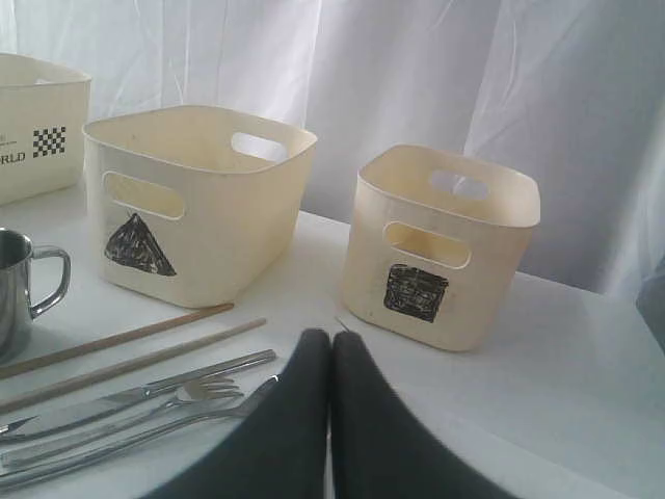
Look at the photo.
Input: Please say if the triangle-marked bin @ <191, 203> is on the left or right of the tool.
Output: left
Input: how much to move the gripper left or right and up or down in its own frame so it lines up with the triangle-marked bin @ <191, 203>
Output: 121 mm left, 64 mm down
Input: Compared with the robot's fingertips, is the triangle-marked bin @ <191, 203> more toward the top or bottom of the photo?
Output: top
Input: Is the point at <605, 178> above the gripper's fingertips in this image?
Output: yes
